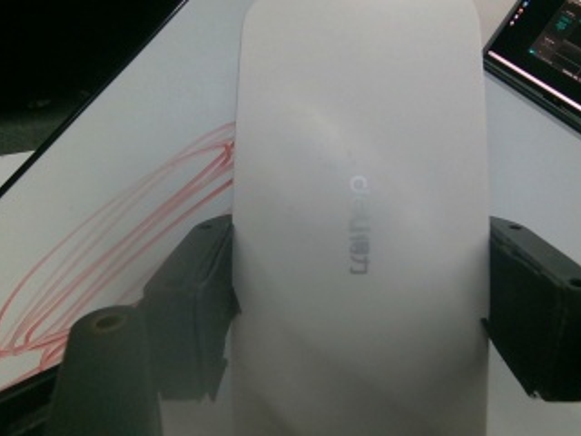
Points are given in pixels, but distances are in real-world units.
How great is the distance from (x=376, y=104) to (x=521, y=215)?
75 millimetres

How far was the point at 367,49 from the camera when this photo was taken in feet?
0.310

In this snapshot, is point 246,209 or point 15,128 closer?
point 246,209

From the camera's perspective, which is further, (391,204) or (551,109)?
(551,109)

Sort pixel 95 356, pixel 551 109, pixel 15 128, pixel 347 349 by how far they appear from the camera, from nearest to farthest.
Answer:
pixel 95 356 < pixel 347 349 < pixel 551 109 < pixel 15 128

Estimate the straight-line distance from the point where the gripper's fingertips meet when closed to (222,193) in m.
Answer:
0.055

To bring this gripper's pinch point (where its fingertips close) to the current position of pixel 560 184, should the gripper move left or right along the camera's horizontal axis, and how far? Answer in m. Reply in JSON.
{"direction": "right", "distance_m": 0.074}

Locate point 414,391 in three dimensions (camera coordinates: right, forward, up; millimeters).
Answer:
(27, 84, -38)

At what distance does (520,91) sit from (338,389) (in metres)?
0.117

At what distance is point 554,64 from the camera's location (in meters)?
1.333

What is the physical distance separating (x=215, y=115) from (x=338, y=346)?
3.77 inches

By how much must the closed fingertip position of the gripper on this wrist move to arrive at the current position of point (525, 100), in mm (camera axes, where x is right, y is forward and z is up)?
(65, 20, 49)

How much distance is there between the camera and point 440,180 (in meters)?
0.088

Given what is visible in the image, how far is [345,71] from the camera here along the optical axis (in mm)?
94

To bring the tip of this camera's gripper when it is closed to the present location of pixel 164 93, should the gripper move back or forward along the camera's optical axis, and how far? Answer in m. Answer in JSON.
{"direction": "forward", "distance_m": 0.036}

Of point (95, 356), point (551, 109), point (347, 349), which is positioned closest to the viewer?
point (95, 356)

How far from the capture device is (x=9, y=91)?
1.224 meters

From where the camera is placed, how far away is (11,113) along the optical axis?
4.363 ft

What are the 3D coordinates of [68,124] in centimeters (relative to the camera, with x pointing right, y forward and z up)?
(-8.2, 15.2, 3.5)

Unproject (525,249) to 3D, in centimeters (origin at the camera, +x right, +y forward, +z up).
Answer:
(4.8, 7.6, -0.6)

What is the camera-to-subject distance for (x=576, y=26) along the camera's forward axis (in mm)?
1247

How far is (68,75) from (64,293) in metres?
1.407

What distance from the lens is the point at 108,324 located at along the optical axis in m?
0.067

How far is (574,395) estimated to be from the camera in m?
0.067

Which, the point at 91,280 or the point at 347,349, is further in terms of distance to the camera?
the point at 91,280

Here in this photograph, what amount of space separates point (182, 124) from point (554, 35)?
1.614 m

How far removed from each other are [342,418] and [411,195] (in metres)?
0.052
